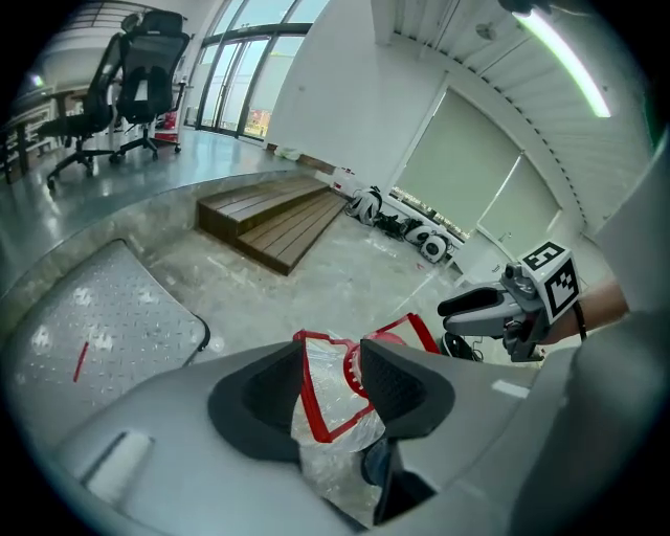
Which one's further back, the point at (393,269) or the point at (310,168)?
the point at (310,168)

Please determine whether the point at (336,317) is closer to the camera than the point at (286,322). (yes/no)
no

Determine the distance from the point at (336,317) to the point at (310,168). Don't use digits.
two hundred thirty-two centimetres

